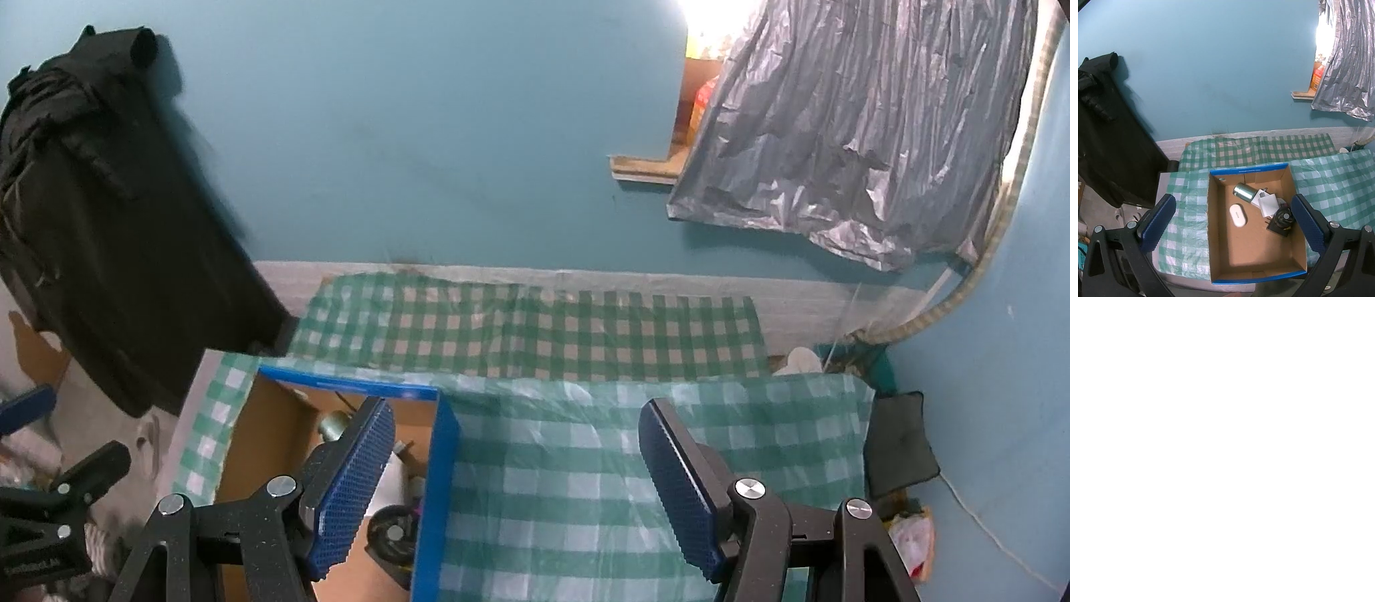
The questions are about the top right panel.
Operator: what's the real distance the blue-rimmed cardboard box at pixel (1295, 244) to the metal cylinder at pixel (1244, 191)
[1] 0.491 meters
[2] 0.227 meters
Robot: 2
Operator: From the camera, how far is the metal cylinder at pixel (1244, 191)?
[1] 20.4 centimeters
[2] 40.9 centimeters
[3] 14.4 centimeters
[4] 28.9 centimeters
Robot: 2
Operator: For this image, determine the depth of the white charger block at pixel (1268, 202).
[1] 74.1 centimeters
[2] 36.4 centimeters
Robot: 2
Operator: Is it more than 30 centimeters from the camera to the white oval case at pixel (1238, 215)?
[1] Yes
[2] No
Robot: 1
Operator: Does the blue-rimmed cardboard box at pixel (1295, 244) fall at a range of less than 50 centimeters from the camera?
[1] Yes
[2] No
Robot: 1
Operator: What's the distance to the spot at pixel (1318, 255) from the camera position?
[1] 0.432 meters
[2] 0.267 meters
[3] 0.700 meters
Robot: 2
